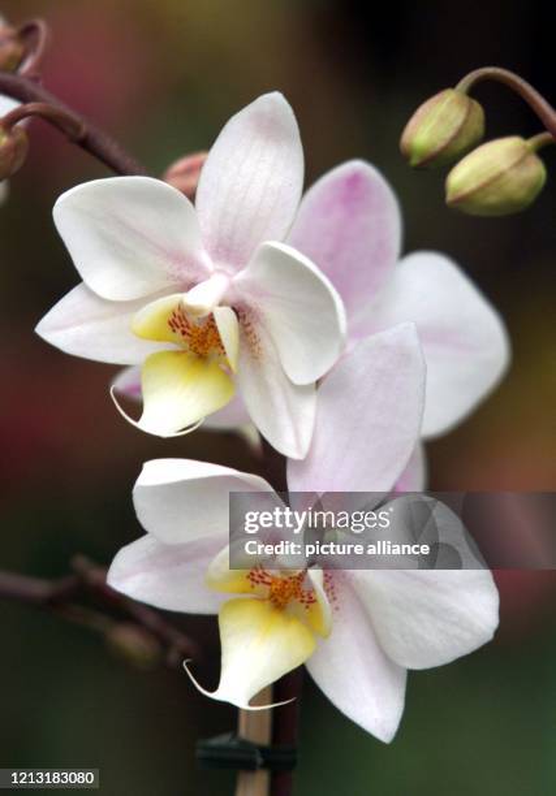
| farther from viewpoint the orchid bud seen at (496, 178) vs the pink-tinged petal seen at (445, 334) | the pink-tinged petal |
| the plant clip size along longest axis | 17 millimetres |
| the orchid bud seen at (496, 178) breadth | 12 millimetres |
